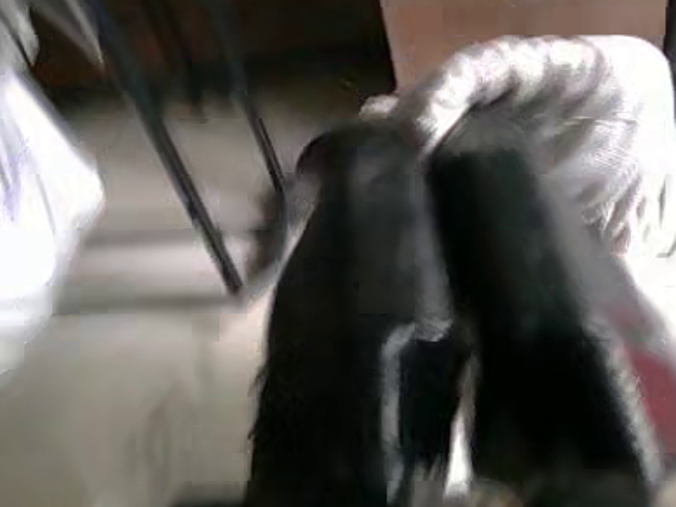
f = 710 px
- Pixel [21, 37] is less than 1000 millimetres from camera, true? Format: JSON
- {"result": true}
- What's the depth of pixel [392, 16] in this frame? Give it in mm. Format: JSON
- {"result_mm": 937}
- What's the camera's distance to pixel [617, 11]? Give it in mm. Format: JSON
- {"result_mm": 882}
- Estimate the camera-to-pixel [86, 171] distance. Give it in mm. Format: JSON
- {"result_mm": 1072}
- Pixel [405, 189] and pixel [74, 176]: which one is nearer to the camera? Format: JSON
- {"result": "pixel [405, 189]"}
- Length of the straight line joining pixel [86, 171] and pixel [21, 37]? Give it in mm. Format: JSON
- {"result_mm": 251}
